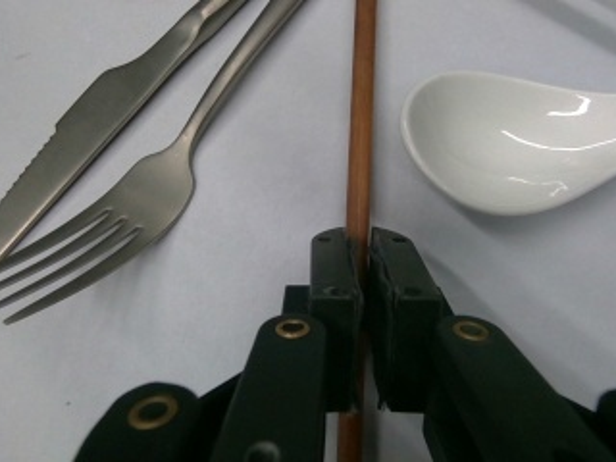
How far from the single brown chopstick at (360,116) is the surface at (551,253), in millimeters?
65
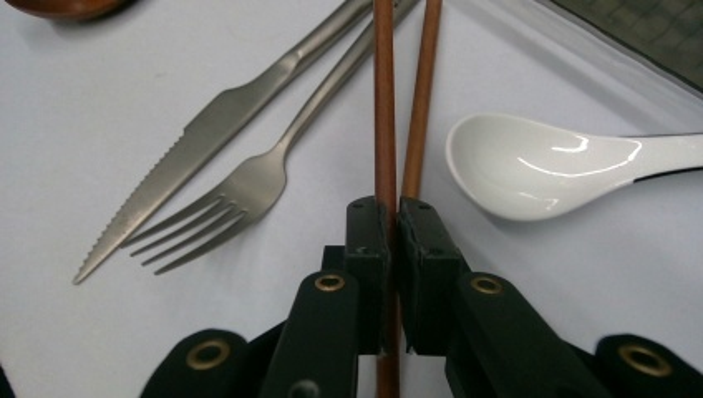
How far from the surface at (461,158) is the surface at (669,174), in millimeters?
75
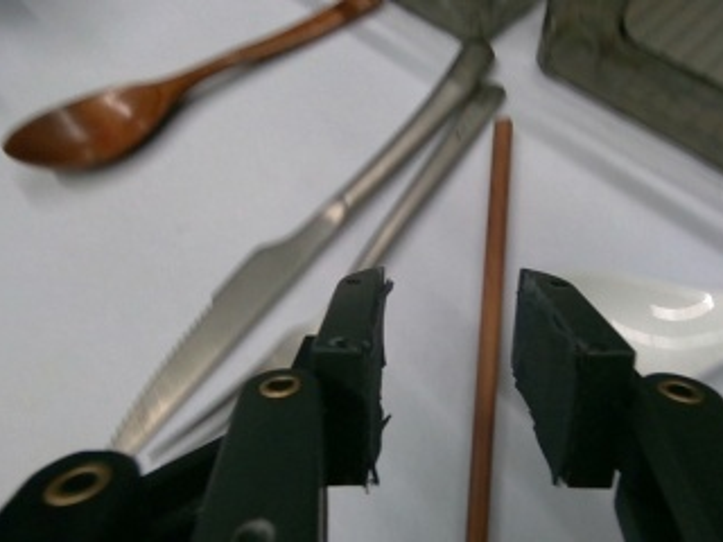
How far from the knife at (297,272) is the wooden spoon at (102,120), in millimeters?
123
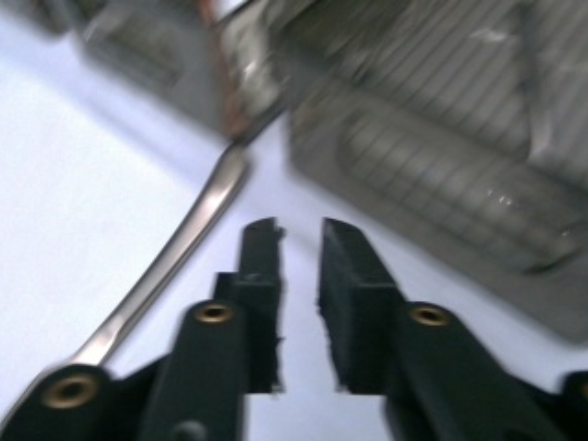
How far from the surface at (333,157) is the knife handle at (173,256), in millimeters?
86
